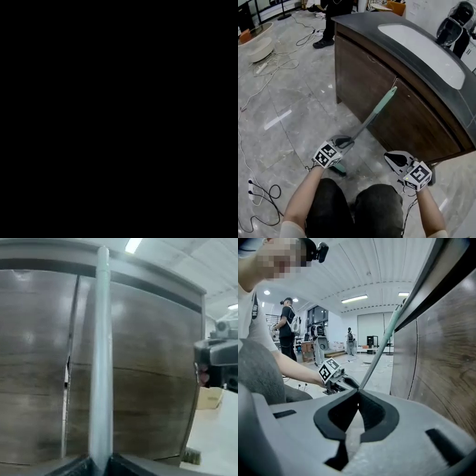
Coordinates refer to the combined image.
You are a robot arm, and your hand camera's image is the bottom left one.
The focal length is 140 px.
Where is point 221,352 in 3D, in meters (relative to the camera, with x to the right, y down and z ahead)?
(0.139, -0.012, 0.170)

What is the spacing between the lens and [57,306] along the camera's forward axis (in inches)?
10.80

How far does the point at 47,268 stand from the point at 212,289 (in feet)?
13.381

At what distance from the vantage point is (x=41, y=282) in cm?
26.3

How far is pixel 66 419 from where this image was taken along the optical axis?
26.7 centimetres

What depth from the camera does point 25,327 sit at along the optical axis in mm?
247

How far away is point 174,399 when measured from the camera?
1.200 ft

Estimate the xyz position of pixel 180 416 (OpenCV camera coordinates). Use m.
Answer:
(0.188, 0.169, 0.372)

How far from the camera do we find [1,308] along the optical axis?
228mm

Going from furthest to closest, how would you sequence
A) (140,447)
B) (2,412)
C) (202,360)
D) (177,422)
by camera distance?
(177,422) → (140,447) → (2,412) → (202,360)

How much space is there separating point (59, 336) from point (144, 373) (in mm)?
216

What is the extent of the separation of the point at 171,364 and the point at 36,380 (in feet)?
1.093

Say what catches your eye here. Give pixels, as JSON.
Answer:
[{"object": "pole", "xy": [99, 352]}]

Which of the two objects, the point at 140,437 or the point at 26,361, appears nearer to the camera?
the point at 26,361

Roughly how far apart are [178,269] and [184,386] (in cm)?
342.9

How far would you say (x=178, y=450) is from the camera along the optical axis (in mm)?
370

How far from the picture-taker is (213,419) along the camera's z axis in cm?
165.8

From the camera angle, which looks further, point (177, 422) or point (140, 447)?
point (177, 422)
